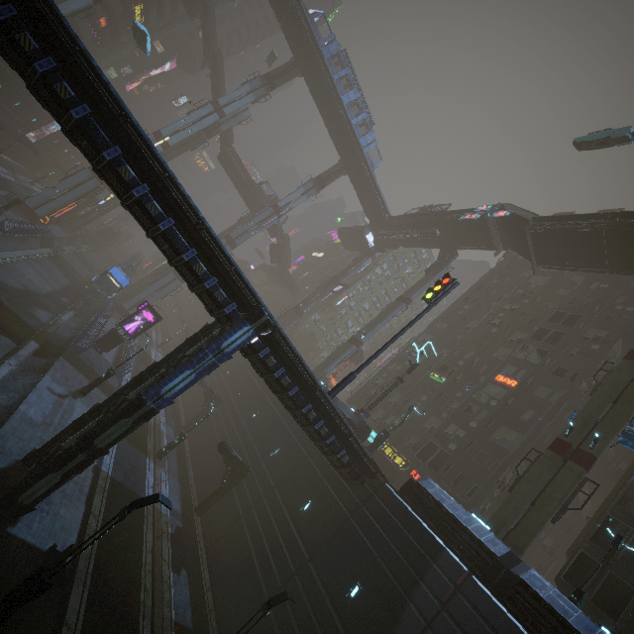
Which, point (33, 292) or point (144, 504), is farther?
point (33, 292)

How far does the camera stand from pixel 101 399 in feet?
77.0

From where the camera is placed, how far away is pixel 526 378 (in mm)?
30984

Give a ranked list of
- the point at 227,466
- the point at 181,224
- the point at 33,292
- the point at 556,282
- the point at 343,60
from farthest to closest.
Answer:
the point at 343,60 > the point at 556,282 > the point at 33,292 > the point at 227,466 > the point at 181,224

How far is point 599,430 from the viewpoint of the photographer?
19.6 m

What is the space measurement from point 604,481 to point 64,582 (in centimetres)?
4677

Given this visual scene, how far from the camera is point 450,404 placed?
114 feet

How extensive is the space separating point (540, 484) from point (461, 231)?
31406 mm

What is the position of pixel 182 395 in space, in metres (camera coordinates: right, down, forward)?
(-18.18, 10.67, 42.94)

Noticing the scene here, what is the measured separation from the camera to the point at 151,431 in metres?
27.1

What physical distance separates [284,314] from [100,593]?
1737 inches

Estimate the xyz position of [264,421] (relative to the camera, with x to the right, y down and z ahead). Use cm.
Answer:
(-488, 980, 2972)

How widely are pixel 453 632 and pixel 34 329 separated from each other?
105ft

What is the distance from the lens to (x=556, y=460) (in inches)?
766

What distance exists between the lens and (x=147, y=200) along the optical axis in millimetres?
11445

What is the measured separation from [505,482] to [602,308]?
21.9 metres

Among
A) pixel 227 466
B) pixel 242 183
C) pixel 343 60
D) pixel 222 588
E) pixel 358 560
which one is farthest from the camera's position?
pixel 242 183

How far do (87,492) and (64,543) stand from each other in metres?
3.26

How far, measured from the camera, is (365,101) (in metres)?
48.8

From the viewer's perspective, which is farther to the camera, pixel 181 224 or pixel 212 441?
pixel 212 441

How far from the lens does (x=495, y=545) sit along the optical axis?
14.9 meters

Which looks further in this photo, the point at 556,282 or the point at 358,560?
the point at 556,282

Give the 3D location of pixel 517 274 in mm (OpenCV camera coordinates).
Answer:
(29208, -6130, 46156)
